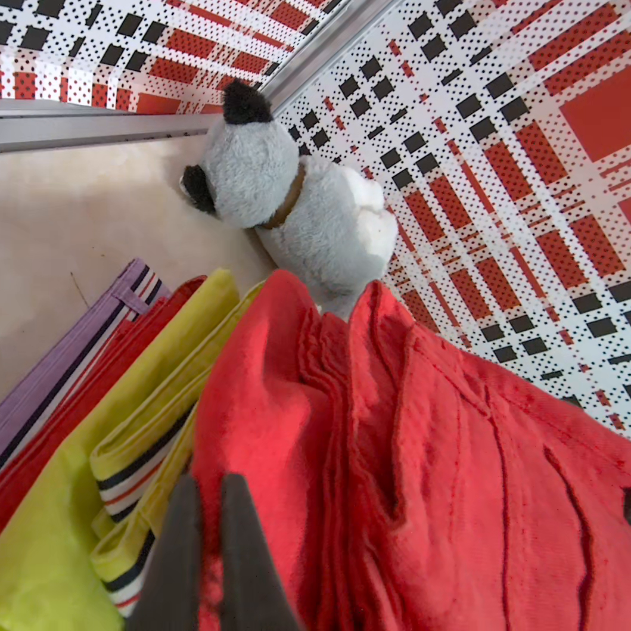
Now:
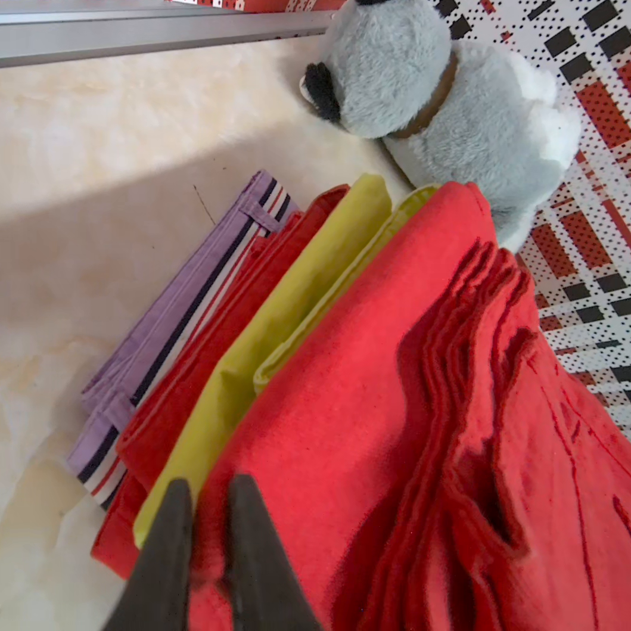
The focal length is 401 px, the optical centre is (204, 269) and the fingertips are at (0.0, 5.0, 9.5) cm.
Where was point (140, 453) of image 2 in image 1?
out of view
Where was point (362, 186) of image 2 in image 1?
[213, 279]
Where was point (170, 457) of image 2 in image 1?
[1, 535]
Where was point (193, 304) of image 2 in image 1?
[57, 385]
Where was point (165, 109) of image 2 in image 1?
[48, 203]
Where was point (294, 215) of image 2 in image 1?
[158, 301]
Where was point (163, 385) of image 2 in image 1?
[12, 465]
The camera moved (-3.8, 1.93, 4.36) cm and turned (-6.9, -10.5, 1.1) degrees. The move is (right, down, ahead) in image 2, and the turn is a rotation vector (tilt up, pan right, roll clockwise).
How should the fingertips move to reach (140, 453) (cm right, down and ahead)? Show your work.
Same point in image 1: out of view, so can't triangulate
Estimated depth ≈ 15.0 cm
Right of the camera ≈ -2.4 cm
Down from the camera ≈ 6.5 cm
From the fingertips = (right, down, depth) − fingertips = (-2.4, 6.5, 15.0) − (0.0, 5.0, 9.5) = (-2.4, 1.5, 5.5) cm
Between the fingers? no
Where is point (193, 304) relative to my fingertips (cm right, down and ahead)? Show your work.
Same point in image 1: (57, 385)
Lens distortion: small
Corrected for the turn = (57, 385) rotated by (6.9, 10.5, -1.1) degrees = (140, 332)
Shift in x = 140 − 193 = -53 px
Pixels from centre = 140 − 204 = -64 px
Depth = (focal length × move right − pixels from centre × move ahead) ÷ shift = (401 × (-3.8) − (-64) × 4.36) ÷ (-53) = (-1523.8 − (-279.04)) ÷ (-53) = -1244.76 ÷ (-53) = 23.5 cm
Right of the camera ≈ -0.7 cm
Down from the camera ≈ 1.9 cm
From the fingertips = (right, down, depth) − fingertips = (-0.7, 1.9, 23.5) − (0.0, 5.0, 9.5) = (-0.7, -3.1, 14.0) cm
Between the fingers? no
